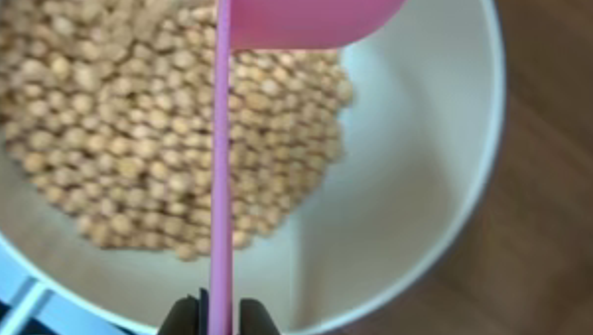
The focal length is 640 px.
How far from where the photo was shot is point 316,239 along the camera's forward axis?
0.222m

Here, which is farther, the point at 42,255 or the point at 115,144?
the point at 115,144

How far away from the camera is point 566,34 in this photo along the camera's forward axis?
346 millimetres

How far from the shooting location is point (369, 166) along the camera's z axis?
0.236 m

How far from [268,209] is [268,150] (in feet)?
0.070

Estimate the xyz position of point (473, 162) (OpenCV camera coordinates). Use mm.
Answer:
(52, -2, 198)

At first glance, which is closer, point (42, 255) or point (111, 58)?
point (42, 255)

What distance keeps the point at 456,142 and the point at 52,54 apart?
132mm

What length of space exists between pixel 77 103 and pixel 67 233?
4.1 cm

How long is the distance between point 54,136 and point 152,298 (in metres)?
0.061

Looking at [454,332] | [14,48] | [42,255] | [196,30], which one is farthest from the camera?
[454,332]

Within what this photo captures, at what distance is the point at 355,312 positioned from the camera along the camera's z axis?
0.175 metres

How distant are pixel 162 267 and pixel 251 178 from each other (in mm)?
44

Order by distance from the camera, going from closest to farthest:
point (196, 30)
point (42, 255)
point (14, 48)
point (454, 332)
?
point (42, 255) → point (14, 48) → point (196, 30) → point (454, 332)

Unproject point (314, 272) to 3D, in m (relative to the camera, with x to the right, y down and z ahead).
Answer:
(0.005, 0.032, 0.204)

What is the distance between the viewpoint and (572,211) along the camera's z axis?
32.9cm

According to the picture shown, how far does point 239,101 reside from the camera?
23.2 centimetres

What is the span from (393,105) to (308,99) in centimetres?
3.1

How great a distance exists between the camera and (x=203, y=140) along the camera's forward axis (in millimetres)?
219

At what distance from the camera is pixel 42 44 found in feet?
0.643

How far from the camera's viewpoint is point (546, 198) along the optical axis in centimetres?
32.6

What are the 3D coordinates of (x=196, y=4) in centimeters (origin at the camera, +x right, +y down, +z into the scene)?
(-3.6, -5.8, 22.1)
